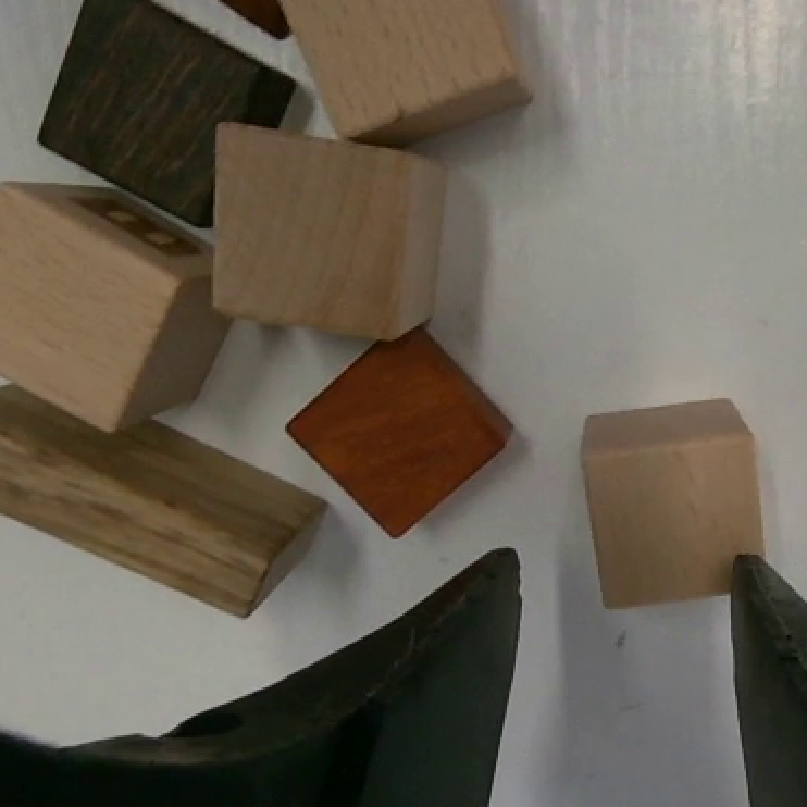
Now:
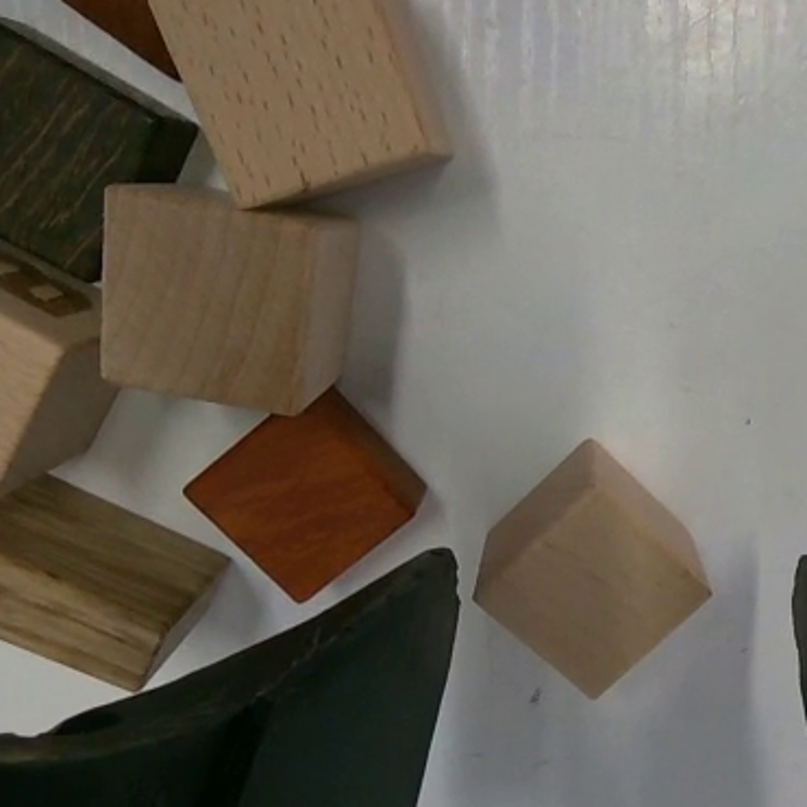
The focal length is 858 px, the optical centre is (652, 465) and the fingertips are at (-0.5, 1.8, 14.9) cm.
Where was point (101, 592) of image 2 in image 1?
[212, 520]
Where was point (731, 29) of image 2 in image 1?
out of view
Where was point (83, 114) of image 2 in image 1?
[194, 66]
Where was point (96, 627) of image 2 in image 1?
[209, 553]
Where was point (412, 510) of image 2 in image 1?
[500, 444]
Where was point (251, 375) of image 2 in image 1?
[350, 301]
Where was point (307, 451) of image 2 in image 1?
[401, 384]
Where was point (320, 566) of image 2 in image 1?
[414, 501]
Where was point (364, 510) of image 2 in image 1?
[455, 442]
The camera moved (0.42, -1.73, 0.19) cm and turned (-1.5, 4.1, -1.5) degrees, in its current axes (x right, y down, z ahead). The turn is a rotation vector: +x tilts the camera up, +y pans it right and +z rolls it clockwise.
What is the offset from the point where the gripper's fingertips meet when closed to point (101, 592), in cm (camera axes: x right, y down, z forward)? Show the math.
Match in image 1: (212, 520)
Lens distortion: small
Corrected for the turn = (212, 520) rotated by (1.5, -4.1, 1.5) degrees = (131, 486)
Shift in y = 486 - 592 = -106 px
Pixels from centre = 486 - 465 = 21 px
Depth = (focal length · move down - pixels from centre · move ahead) / shift = (858 · (-1.73) - 21 · 0.19) / (-106) = (-1484.34 - 3.99) / (-106) = -1488.33 / (-106) = 14.0 cm
Right of the camera = (x - centre x) · depth / focal length = (101 - 652) · 14.0 / 858 = -9.0 cm
Down from the camera = (y - centre y) · depth / focal length = (592 - 465) · 14.0 / 858 = 2.1 cm
From the fingertips = (right, down, depth) - fingertips = (-9.0, 2.1, 14.0) - (-0.5, 1.8, 14.9) = (-8.5, 0.3, -0.9) cm
Between the fingers? no
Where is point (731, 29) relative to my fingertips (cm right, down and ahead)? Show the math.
Match in image 1: out of view, so can't triangulate
Depth ≈ 14.7 cm
Right of the camera = (x - centre x) · depth / focal length = (731 - 652) · 14.7 / 858 = 1.4 cm
Down from the camera = (y - centre y) · depth / focal length = (29 - 465) · 14.7 / 858 = -7.5 cm
From the fingertips = (right, down, depth) - fingertips = (1.4, -7.5, 14.7) - (-0.5, 1.8, 14.9) = (1.9, -9.3, -0.2) cm
Between the fingers? no
